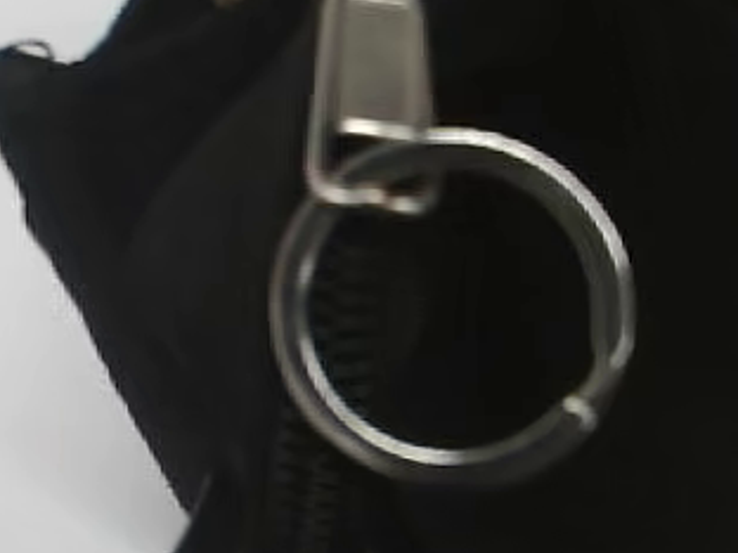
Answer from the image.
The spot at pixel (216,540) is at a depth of 10 centimetres.
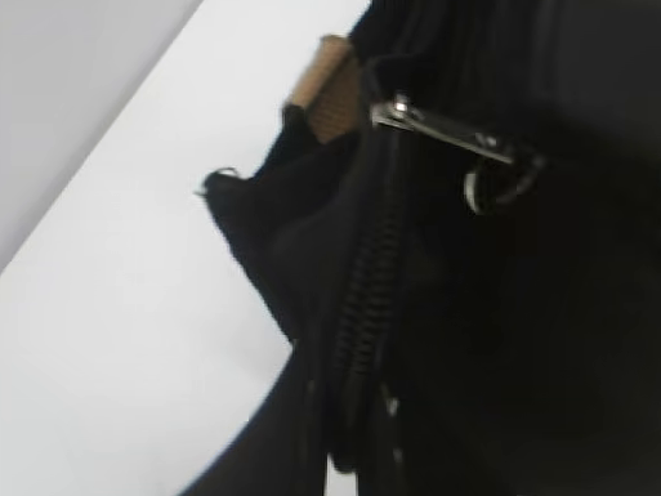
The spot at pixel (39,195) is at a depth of 47 centimetres.
